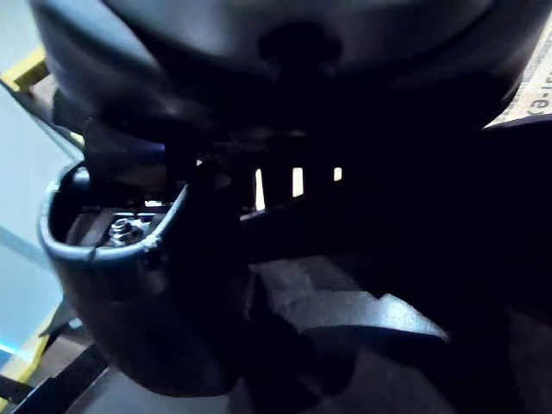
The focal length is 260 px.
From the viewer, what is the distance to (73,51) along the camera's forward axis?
4.7cm

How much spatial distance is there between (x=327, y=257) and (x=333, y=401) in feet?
0.18

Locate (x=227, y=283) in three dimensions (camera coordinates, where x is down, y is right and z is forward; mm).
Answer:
(19, -14, 70)

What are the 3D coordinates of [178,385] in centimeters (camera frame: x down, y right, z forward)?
(4.7, -2.7, 7.0)

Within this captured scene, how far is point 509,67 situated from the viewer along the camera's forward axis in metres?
0.05

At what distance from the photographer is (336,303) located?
0.11 m

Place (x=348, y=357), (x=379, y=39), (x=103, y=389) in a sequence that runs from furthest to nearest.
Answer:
(x=103, y=389) → (x=348, y=357) → (x=379, y=39)

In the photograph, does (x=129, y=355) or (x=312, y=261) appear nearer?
(x=129, y=355)

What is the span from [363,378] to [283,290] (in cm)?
4.4

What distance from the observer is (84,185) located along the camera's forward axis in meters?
0.06

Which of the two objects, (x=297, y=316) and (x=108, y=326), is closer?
(x=108, y=326)

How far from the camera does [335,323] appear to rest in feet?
0.33

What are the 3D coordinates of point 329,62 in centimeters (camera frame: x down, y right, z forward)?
(-2.8, 0.9, 4.9)

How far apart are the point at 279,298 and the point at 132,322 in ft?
0.21

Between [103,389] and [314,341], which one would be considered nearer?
[314,341]

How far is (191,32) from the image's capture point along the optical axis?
0.160 feet

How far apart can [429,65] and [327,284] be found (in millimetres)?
89

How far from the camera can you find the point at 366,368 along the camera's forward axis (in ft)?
0.28

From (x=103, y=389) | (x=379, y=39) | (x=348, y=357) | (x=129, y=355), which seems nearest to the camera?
(x=379, y=39)

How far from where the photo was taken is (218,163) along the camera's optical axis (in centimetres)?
6.6

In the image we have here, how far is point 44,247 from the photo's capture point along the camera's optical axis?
5.3 cm

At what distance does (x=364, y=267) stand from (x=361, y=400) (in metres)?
0.05

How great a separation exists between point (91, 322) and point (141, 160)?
1.81 inches
